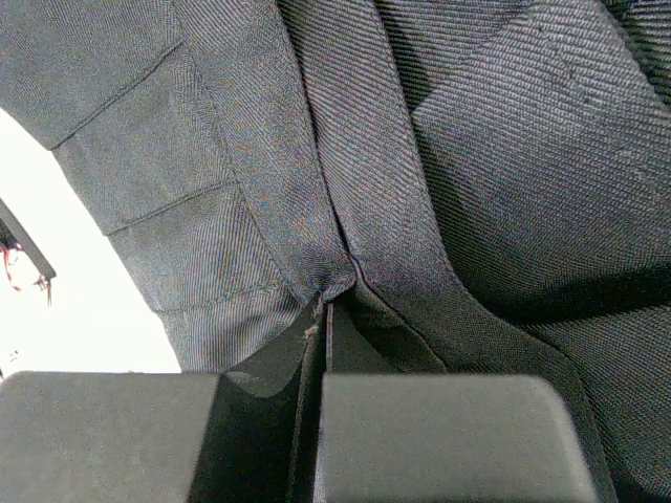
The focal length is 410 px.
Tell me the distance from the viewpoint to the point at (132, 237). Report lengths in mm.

Roughly 188 millimeters.

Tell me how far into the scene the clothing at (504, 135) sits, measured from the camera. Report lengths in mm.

Roughly 92 millimeters.

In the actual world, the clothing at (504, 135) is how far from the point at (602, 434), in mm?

Roughly 82 millimeters.

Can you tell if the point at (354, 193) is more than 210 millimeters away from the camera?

No.

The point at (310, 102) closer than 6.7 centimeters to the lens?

No.

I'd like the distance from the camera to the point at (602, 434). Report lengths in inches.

Roughly 4.2 inches.

